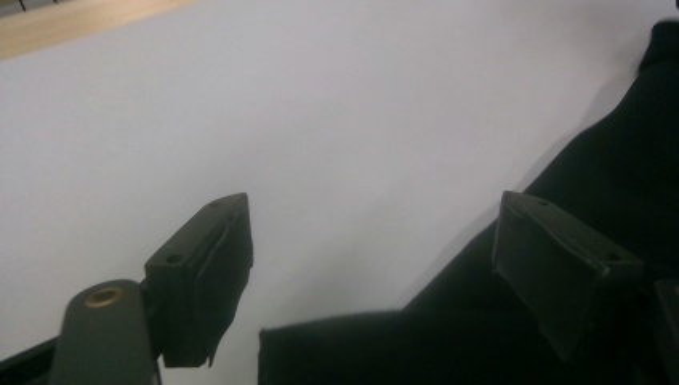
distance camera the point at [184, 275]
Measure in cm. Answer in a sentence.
It's 6.5 cm away.
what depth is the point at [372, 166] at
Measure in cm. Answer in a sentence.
That's 18.7 cm.
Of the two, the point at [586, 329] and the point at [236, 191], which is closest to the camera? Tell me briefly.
Should be the point at [586, 329].
